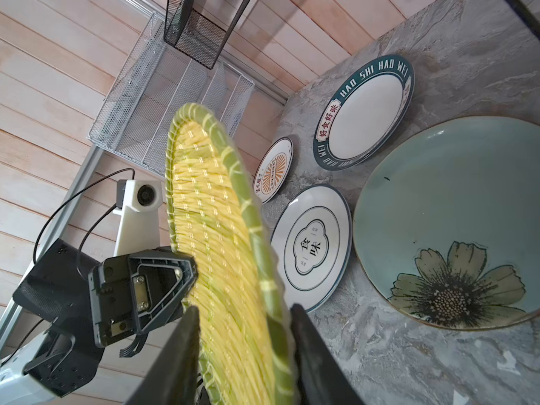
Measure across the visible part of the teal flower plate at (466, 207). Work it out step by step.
Physical size ≈ 18.9 cm
Opposite edges: (450, 120), (487, 329)
Size in the image = √((487 - 450)² + (329 - 120)²) = 212 px
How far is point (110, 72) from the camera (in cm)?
69.5
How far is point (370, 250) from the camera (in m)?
0.309
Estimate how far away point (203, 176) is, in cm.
16.9
